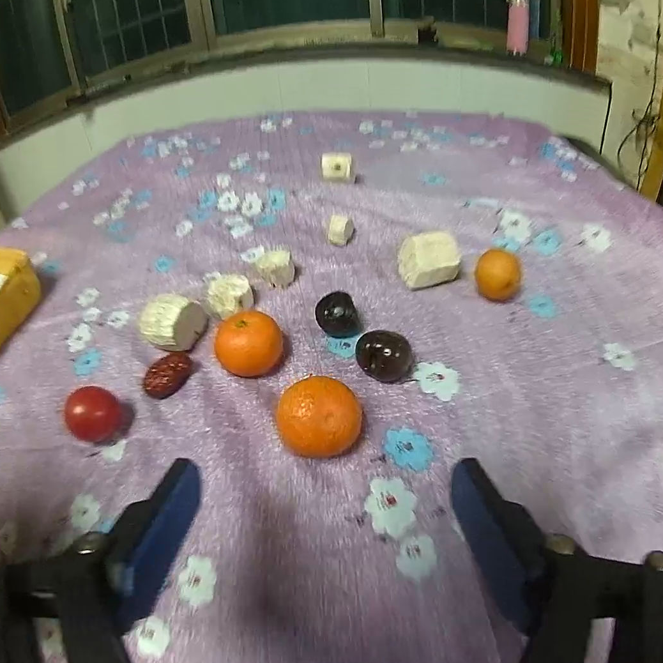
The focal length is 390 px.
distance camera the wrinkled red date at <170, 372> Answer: 0.187m
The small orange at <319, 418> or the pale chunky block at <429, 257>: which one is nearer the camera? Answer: The small orange
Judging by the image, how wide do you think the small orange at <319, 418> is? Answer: 0.033m
